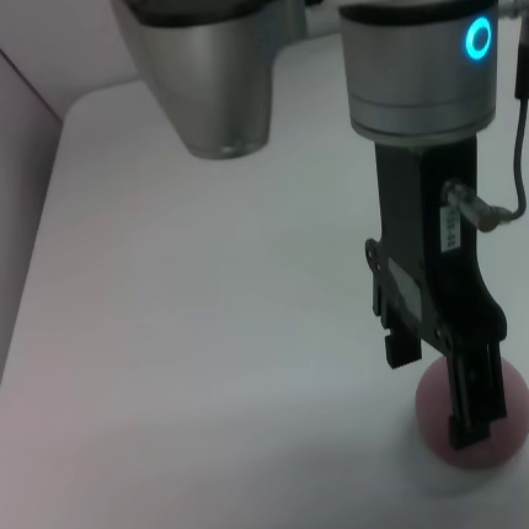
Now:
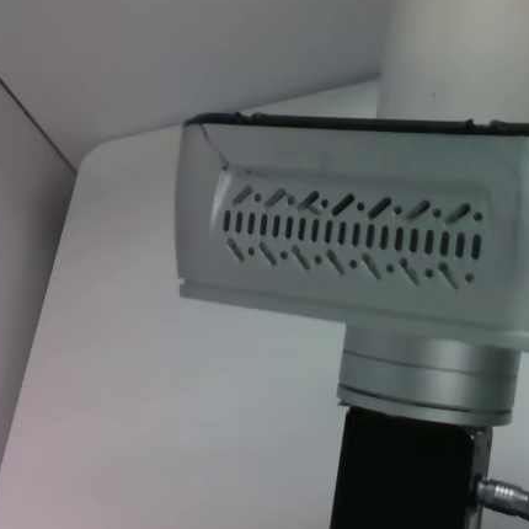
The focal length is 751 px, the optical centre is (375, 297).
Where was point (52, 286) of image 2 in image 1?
[38, 242]
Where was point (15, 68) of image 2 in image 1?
out of view
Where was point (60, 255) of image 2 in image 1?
[46, 210]
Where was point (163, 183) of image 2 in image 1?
[150, 136]
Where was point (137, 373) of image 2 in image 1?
[126, 333]
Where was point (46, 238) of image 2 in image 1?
[32, 191]
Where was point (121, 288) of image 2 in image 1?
[109, 245]
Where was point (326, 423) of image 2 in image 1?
[318, 386]
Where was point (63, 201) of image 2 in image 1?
[49, 152]
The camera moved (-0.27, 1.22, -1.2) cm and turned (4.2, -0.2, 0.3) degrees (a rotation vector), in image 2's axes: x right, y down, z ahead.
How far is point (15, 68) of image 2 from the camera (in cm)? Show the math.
In image 1: out of view, so can't triangulate
Depth by eye ~ 73.9 cm
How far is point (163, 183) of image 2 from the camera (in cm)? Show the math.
In image 1: (150, 136)
Lens distortion: small
With the camera's turn undone = (150, 136) rotated by (-4.2, 0.2, -0.3) degrees = (155, 194)
Shift in y = 194 - 183 = 11 px
Pixels from centre = 194 - 297 = -103 px
Depth = (focal length * move down - pixels from centre * move ahead) / shift = (751 * 1.22 - (-103) * (-1.2)) / 11 = (916.22 - 123.6) / 11 = 792.62 / 11 = 72.1 cm
